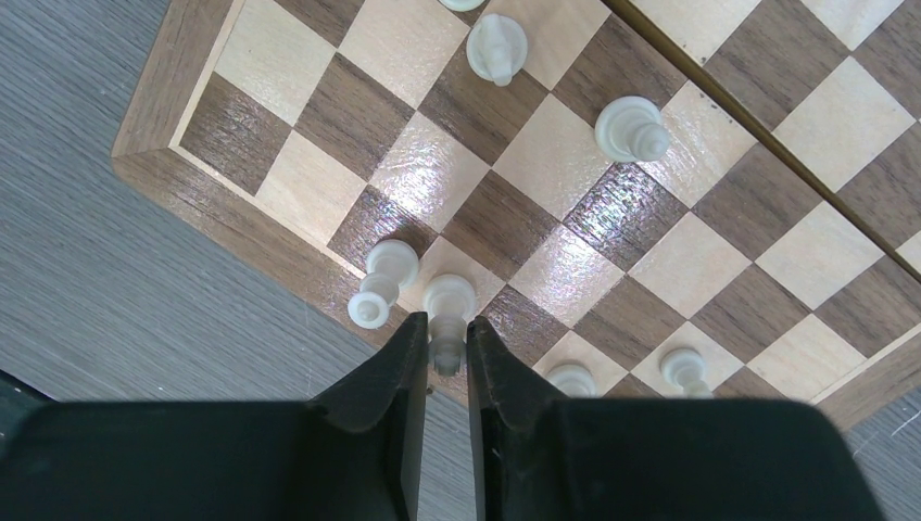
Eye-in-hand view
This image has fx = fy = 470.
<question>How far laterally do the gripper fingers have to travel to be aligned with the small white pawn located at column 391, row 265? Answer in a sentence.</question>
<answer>The lateral shift required before the jaws line up with the small white pawn located at column 391, row 265 is 0.7 inches left.</answer>
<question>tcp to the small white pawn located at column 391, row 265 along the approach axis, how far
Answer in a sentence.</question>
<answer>The small white pawn located at column 391, row 265 lies ahead of the gripper tips, along the gripper axis, by 0.9 inches.</answer>
